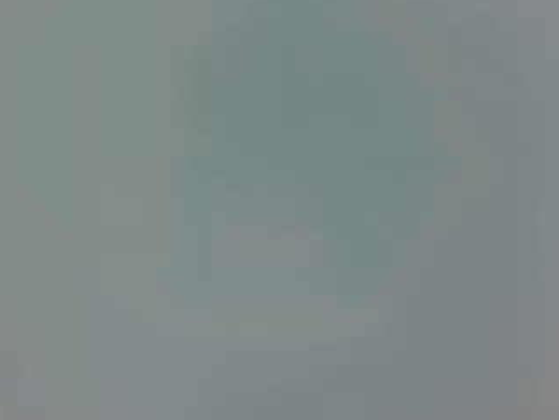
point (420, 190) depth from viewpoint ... 42.2 cm
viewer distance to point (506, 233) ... 41.4 cm
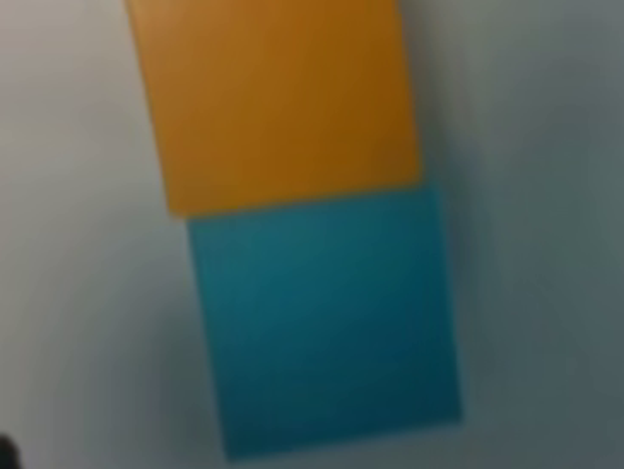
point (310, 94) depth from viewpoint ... 17.5 cm
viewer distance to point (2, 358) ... 21.0 cm
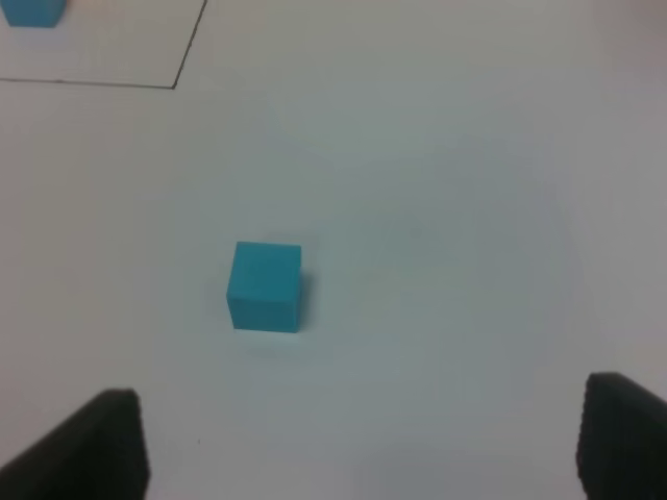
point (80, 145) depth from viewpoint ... 48.6 cm
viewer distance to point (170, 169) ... 47.4 cm
